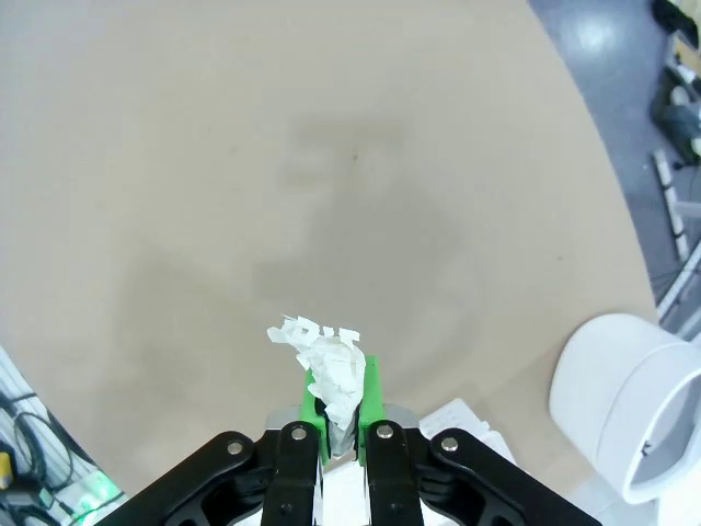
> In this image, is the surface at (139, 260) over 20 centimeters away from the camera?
yes
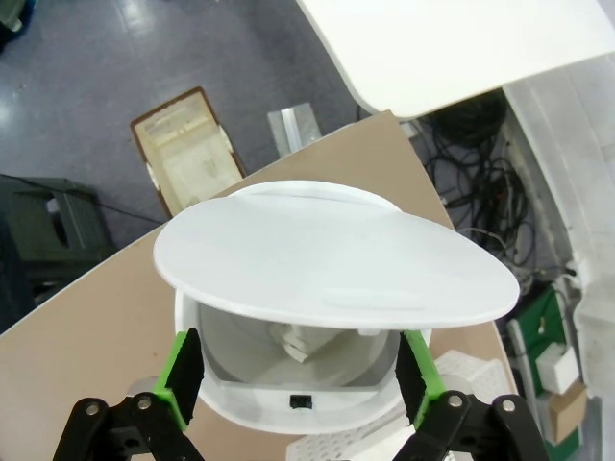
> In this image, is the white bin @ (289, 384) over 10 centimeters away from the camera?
yes
